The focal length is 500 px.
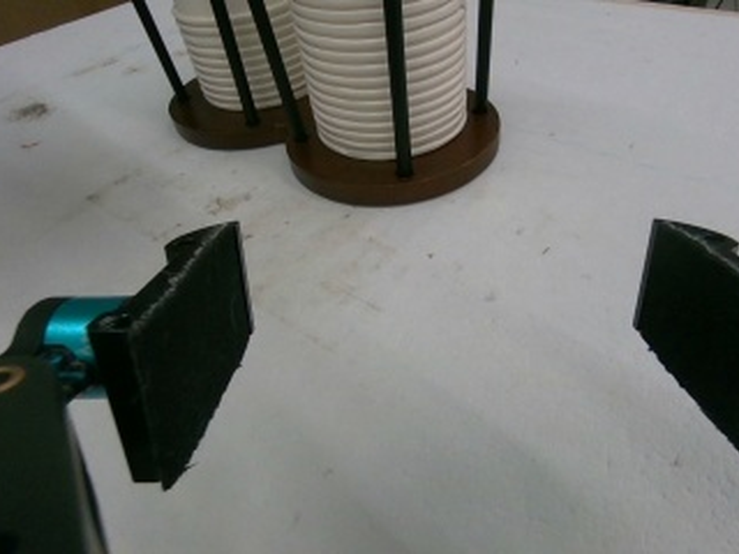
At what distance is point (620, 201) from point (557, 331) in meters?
0.08

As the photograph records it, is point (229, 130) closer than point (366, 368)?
No

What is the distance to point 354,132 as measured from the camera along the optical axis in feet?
0.73

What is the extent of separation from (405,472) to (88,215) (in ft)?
0.67

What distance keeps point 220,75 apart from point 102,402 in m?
0.18

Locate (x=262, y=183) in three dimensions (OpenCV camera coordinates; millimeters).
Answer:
(-52, -46, 251)

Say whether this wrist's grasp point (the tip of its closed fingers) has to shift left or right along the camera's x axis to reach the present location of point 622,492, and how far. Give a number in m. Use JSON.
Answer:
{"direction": "right", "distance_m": 0.049}

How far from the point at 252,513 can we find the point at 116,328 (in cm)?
8.9

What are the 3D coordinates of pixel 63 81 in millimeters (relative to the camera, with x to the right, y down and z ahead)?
(-227, -145, 387)

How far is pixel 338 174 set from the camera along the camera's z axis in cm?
22.9

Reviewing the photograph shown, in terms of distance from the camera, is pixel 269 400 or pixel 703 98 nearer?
pixel 269 400

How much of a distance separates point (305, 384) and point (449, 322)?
5.3cm

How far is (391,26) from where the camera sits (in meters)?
0.17

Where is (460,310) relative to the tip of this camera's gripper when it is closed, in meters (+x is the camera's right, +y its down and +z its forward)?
(0.016, 0.005, 0.064)

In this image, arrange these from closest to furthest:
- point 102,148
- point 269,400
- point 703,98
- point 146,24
point 269,400
point 703,98
point 146,24
point 102,148

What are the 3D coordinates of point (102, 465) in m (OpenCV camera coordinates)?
(-0.079, 0.056, 0.155)

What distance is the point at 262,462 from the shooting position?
0.15 meters

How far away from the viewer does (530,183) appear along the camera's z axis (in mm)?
221

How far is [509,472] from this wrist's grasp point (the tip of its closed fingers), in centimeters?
5.6

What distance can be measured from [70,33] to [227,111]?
0.968 feet

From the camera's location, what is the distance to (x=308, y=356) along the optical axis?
172 mm

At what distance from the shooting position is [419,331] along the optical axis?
0.564ft

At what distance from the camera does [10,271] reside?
0.753 ft

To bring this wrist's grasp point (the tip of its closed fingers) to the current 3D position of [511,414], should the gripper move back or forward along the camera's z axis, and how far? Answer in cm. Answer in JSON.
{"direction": "forward", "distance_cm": 3.4}

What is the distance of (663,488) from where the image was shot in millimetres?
124

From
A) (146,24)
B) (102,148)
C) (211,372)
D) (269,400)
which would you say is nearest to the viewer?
(211,372)

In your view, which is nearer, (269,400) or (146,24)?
(269,400)
